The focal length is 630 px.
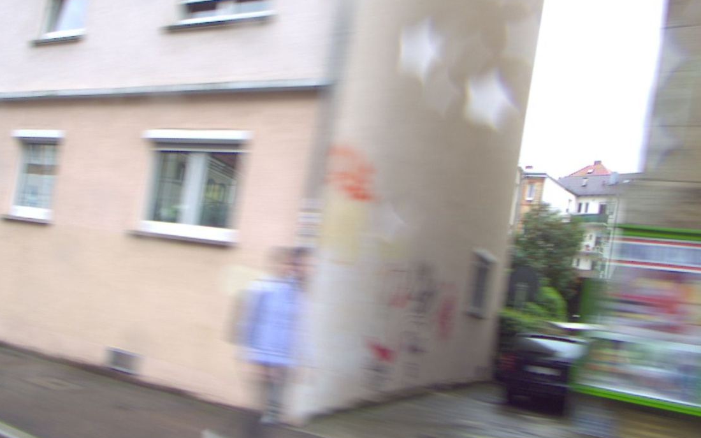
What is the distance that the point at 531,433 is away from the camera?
9371 mm

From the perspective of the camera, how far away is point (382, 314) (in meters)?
9.05

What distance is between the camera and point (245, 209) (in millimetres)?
7626

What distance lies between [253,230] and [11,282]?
177 inches

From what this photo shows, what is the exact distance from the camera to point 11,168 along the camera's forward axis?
965 centimetres

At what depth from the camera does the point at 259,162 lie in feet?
25.0

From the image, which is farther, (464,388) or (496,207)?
(496,207)

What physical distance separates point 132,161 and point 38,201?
2212 millimetres

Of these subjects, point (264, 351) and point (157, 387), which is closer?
point (264, 351)

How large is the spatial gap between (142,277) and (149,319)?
566mm

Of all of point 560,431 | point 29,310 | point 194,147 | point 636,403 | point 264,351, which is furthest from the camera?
point 560,431

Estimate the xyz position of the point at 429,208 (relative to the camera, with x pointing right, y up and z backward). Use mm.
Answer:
(1249, 136, -10486)

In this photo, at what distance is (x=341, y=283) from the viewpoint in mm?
7724

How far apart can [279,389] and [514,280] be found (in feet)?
47.6

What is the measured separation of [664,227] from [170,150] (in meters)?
5.81

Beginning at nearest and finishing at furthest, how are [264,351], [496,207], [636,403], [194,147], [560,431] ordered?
[264,351]
[636,403]
[194,147]
[560,431]
[496,207]

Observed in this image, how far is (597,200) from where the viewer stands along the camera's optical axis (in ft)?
231

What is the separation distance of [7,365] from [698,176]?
8044mm

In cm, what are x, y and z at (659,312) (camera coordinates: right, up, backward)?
(251, -75, -544)

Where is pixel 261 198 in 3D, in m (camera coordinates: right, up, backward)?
(-1.08, 0.23, -7.58)

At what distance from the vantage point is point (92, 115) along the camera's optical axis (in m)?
9.08

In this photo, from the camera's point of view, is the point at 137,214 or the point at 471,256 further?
the point at 471,256

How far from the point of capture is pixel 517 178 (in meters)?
16.1
